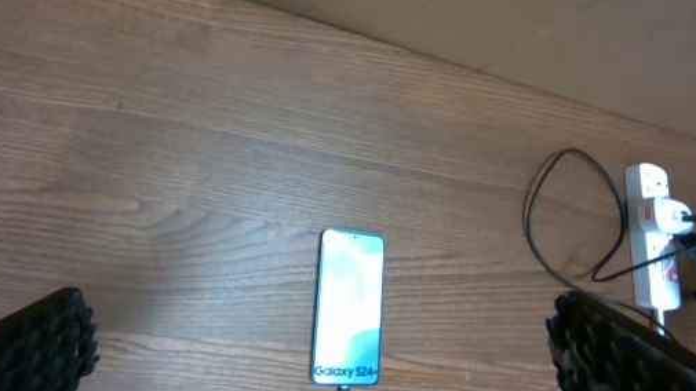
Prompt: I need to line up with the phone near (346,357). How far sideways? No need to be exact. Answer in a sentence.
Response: Taken left-right from the claw, the phone is located 4 centimetres to the right.

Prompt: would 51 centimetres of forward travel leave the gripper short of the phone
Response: no

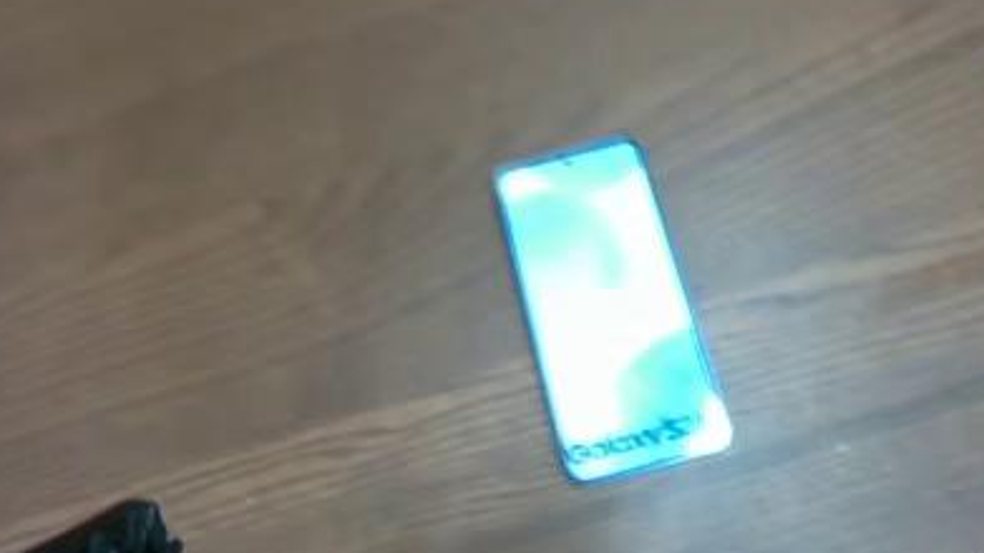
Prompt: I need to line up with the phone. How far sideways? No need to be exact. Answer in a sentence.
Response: Taken left-right from the claw, the phone is located 3 centimetres to the right.

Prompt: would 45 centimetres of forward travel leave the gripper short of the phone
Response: no

